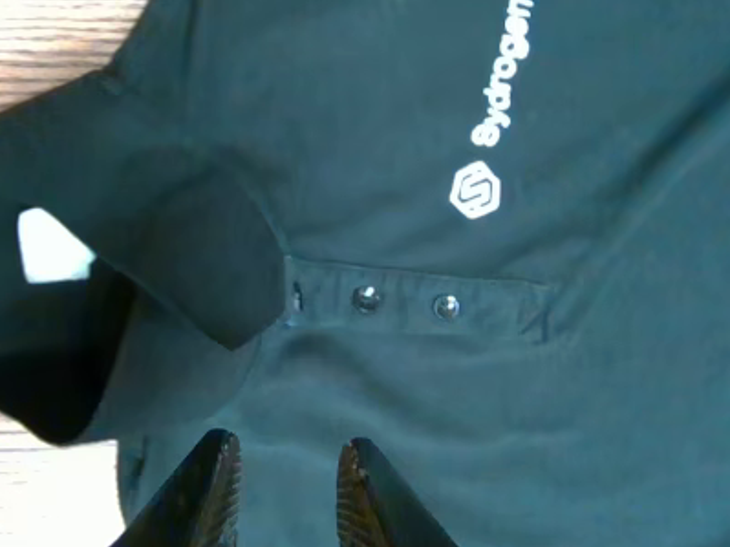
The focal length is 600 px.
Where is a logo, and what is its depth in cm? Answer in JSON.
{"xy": [476, 194], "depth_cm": 27.2}
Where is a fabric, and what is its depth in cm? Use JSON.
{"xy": [529, 117], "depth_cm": 26.6}
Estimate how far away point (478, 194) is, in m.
0.272
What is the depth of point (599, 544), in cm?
33.2
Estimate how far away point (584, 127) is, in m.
0.271
